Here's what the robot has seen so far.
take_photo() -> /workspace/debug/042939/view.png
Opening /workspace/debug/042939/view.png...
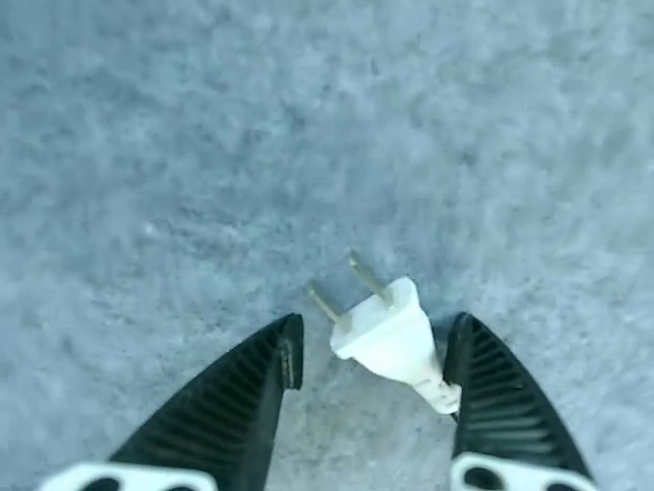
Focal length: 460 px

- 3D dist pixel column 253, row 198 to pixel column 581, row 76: 3 in
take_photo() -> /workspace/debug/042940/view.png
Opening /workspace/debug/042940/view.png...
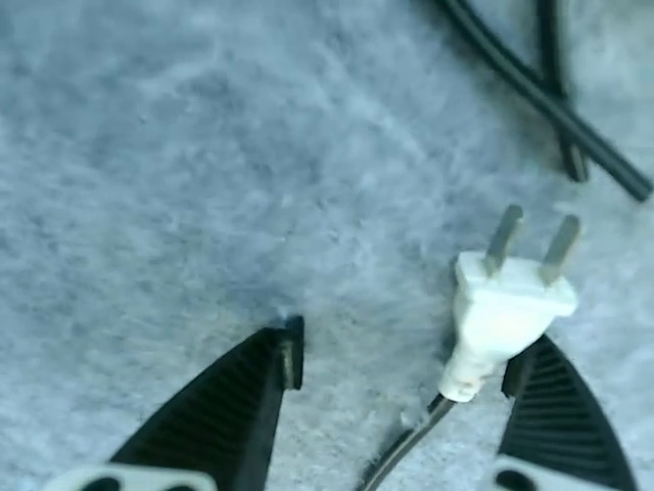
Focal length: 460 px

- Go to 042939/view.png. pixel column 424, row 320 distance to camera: 4 in
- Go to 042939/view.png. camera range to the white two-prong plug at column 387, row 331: 4 in
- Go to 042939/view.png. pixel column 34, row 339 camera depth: 5 in
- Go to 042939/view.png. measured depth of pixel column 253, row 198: 4 in
